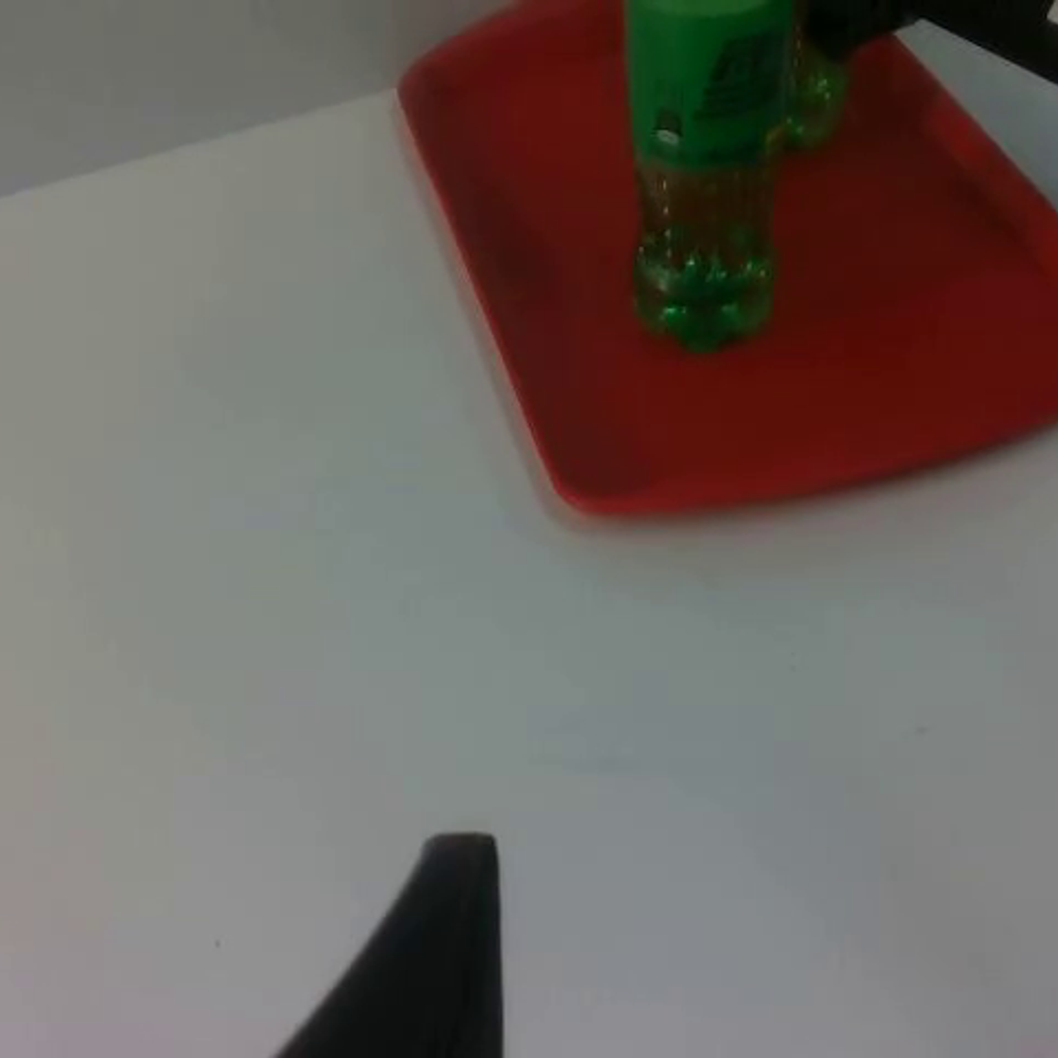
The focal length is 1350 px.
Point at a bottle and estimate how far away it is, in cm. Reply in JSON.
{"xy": [710, 60], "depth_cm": 47.4}
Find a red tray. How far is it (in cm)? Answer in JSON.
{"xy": [946, 320], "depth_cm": 58.2}
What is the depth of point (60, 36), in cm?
65.8
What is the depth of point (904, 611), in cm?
49.2
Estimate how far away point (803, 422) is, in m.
0.552
